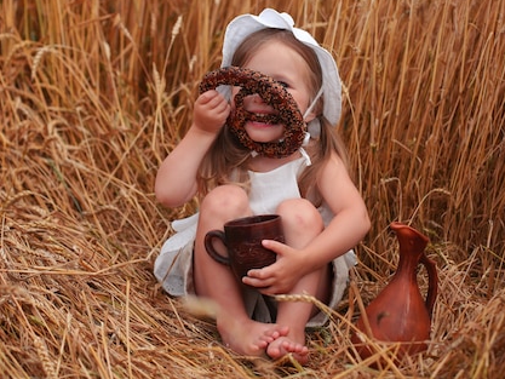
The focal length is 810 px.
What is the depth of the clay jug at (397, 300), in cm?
180.7
